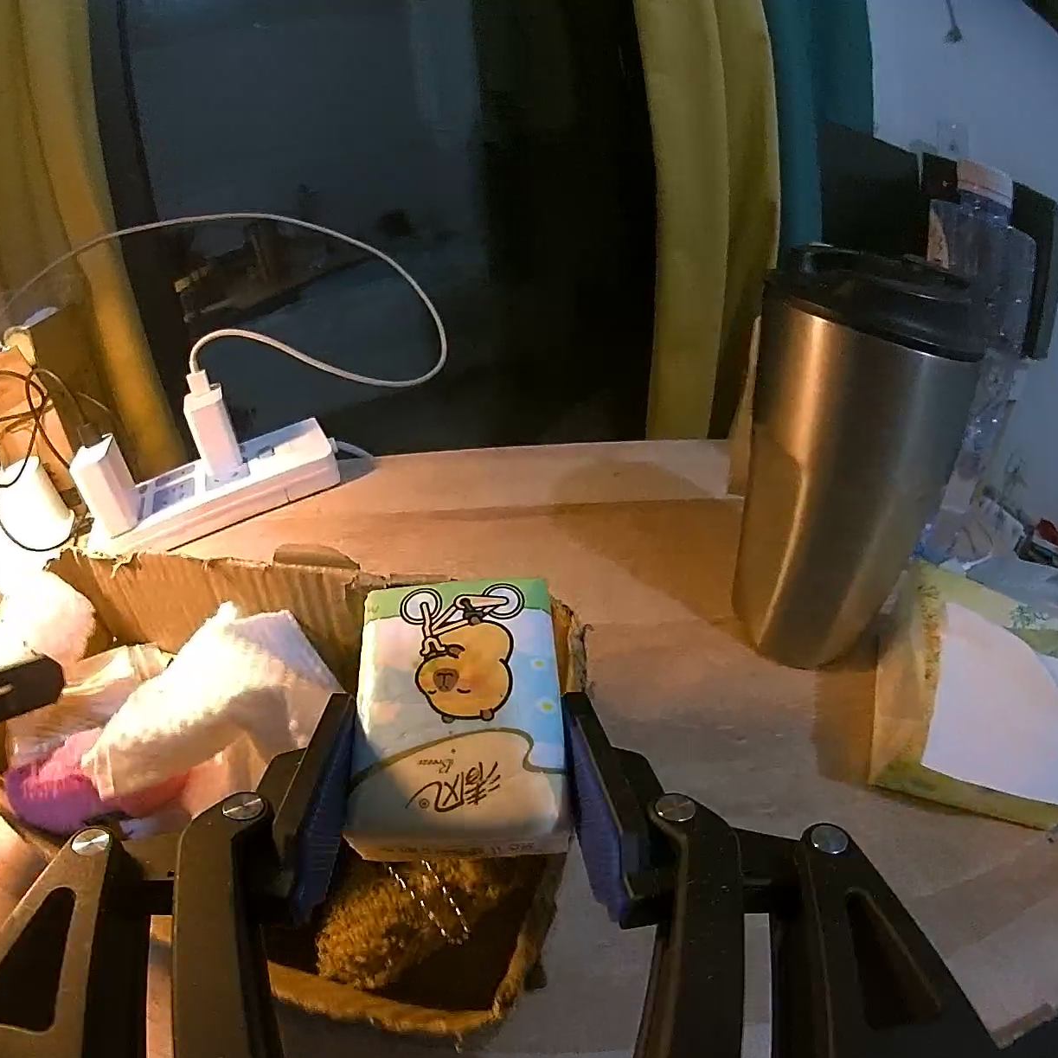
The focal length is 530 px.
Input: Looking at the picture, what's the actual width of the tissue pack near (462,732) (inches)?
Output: 1.7 in
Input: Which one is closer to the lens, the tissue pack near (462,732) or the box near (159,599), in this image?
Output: the tissue pack
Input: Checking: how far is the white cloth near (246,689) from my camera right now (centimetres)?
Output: 12.8 cm
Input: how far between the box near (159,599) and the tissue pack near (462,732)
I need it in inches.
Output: 7.2 in
